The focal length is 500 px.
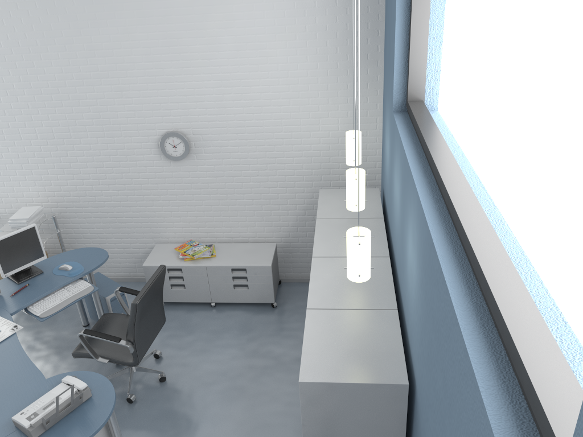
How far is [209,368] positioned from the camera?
4.17 m

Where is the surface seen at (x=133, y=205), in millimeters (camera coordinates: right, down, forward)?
(-1569, -133, 5013)

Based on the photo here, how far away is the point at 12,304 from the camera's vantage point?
384cm

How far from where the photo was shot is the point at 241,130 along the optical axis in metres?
4.55

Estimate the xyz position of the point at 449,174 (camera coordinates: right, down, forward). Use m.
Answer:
(0.68, -0.19, 2.18)

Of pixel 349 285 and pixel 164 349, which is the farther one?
pixel 164 349

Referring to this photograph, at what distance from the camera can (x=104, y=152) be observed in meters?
4.78

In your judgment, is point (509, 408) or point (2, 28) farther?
point (2, 28)

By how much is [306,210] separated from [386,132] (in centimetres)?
124

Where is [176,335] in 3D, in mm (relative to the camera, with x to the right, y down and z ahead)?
(-1039, 1060, 4574)

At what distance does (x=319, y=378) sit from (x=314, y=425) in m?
0.30

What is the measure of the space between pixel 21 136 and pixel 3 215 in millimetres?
874

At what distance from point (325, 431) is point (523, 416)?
5.24ft

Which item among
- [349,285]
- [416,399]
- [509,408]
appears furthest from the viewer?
[349,285]

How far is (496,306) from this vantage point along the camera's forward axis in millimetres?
1375

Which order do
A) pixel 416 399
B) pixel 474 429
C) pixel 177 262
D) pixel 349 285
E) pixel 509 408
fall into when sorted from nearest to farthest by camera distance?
pixel 509 408 < pixel 474 429 < pixel 416 399 < pixel 349 285 < pixel 177 262

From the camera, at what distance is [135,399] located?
3.91 m

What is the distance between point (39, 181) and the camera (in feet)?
16.4

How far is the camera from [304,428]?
2576mm

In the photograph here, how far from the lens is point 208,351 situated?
436 centimetres

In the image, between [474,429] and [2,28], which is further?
[2,28]

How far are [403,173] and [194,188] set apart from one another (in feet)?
8.40

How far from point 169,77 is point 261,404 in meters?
2.83
